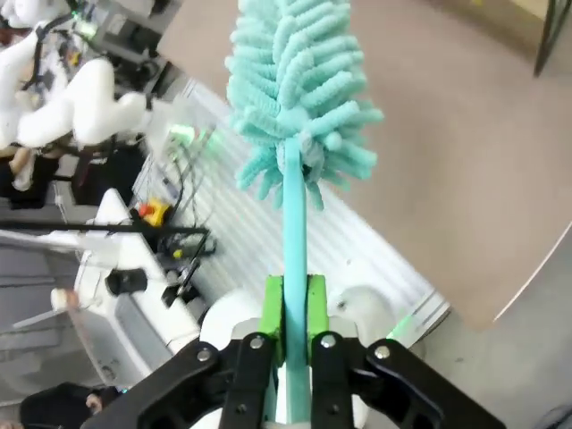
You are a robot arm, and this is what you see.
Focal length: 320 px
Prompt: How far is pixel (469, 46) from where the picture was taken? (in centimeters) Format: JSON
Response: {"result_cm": 44}

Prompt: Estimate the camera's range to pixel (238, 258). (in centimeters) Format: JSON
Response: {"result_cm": 88}

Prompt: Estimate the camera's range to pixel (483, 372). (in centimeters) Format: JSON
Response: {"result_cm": 110}

